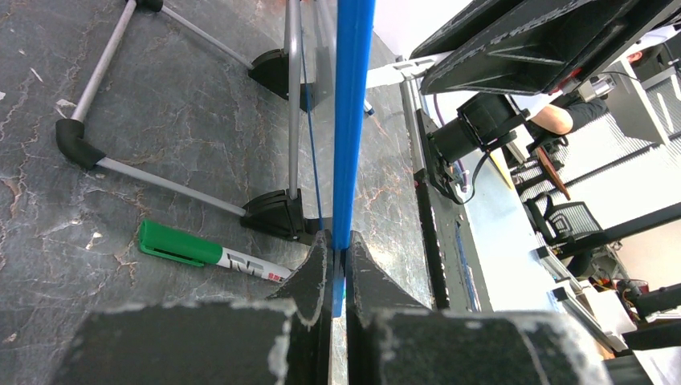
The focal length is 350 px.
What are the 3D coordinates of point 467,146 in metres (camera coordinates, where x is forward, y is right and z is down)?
(0.559, 0.195, -0.077)

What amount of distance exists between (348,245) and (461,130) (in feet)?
1.601

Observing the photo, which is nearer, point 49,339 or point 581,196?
point 49,339

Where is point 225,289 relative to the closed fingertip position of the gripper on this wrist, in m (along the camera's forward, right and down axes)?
(0.042, -0.065, 0.034)

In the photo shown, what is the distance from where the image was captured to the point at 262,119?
288 mm

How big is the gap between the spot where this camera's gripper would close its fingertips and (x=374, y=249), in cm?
17.8

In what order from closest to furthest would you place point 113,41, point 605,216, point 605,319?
point 113,41 → point 605,319 → point 605,216

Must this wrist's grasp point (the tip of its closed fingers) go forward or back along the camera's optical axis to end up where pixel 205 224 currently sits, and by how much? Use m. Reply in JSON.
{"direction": "forward", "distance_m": 0.052}

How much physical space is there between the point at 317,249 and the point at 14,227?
12.3cm

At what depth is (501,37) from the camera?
0.168 m

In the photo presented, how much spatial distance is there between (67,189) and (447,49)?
199 millimetres

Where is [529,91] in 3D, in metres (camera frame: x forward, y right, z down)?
(0.206, 0.109, -0.062)

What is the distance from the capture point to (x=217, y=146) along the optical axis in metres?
0.237

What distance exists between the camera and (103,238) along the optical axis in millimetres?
157

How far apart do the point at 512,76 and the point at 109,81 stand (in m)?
0.235

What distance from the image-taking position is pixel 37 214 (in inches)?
5.64

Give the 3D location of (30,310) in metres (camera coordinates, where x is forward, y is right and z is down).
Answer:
(0.128, -0.117, 0.043)

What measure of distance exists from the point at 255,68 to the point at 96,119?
0.480 ft

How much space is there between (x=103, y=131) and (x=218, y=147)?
0.228 feet

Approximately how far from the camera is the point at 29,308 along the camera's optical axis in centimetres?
12.8

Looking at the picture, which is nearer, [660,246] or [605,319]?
[605,319]

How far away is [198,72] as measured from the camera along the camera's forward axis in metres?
0.257

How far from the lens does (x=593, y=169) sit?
3893 mm

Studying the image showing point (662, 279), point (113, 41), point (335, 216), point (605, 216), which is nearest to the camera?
point (335, 216)

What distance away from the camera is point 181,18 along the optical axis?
0.870 feet

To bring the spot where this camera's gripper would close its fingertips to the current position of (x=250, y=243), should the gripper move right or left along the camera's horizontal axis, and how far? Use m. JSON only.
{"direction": "left", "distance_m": 0.058}

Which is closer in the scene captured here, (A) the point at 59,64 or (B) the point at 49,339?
(B) the point at 49,339
